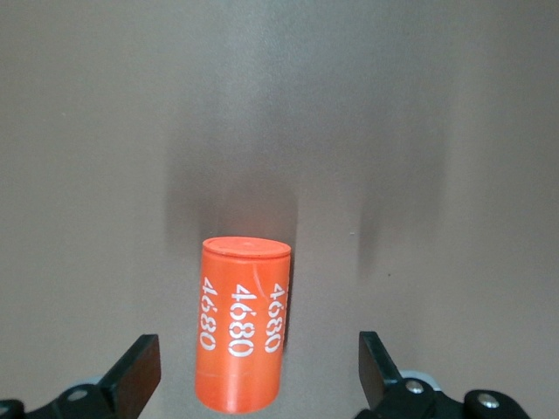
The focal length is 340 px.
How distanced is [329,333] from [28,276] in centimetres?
18.2

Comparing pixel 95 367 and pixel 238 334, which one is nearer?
pixel 238 334

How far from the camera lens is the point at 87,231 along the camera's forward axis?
0.645 feet

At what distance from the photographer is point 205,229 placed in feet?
0.642

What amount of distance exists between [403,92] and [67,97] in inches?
7.46

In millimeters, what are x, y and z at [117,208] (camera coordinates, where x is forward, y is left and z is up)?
(195, 96, 3)

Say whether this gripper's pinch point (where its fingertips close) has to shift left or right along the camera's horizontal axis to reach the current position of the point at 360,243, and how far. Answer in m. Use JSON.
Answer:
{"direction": "right", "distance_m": 0.055}

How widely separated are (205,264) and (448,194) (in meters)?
0.139

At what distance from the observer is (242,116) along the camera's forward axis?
19.0cm

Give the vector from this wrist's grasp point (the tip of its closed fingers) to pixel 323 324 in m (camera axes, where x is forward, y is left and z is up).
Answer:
(0.035, -0.035, -0.003)

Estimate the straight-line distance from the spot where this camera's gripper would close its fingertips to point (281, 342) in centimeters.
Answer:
1.0

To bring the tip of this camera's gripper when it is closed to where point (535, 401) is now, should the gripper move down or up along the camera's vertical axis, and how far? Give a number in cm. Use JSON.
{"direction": "down", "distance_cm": 5.0}

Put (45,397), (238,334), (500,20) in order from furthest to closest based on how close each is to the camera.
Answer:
1. (45,397)
2. (500,20)
3. (238,334)

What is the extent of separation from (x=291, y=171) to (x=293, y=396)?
13.5 centimetres

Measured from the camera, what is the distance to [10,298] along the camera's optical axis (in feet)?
0.656

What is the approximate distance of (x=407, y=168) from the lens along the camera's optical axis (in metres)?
0.191

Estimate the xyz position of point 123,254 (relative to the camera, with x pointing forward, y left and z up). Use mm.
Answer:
(197, 93, -24)

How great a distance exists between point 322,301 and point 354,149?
0.293 ft

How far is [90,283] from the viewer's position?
0.199m

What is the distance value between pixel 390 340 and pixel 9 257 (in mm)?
231

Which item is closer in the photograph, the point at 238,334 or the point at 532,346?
the point at 238,334

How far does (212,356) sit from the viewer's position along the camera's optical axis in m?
0.153

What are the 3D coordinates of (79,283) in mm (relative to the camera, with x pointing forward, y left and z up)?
(199, 120, -41)

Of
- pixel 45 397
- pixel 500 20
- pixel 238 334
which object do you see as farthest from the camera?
pixel 45 397

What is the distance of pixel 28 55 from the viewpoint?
18.9 cm

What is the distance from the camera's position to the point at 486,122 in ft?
0.617

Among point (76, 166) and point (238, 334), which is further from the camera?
point (76, 166)
